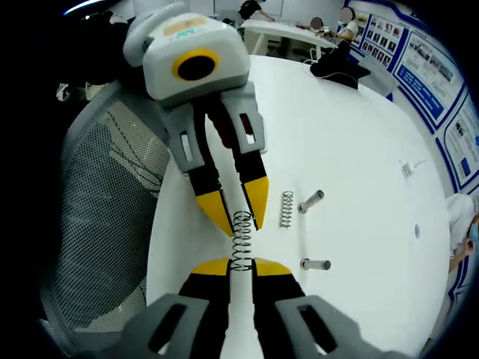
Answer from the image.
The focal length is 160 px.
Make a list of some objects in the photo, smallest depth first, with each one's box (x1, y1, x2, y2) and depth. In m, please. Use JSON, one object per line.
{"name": "silver metal bolt", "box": [300, 258, 331, 271], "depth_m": 0.175}
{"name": "silver metal bolt", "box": [298, 190, 324, 214], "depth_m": 0.209}

